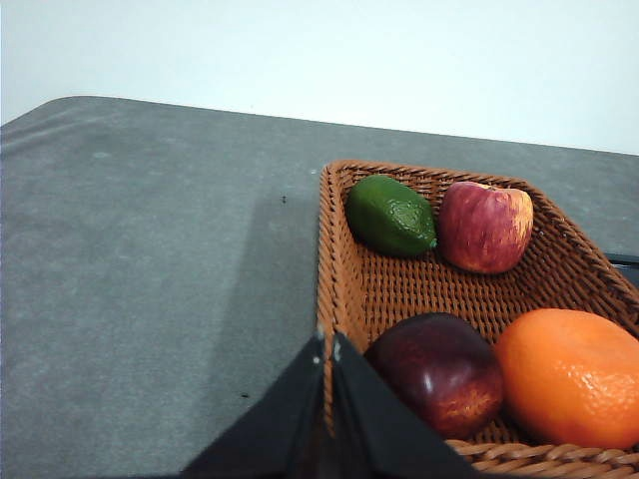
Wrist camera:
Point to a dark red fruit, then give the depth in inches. (437,371), 8 inches
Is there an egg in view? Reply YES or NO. NO
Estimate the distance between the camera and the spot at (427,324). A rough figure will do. 9 inches
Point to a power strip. no power strip in view
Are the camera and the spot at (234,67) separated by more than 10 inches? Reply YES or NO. YES
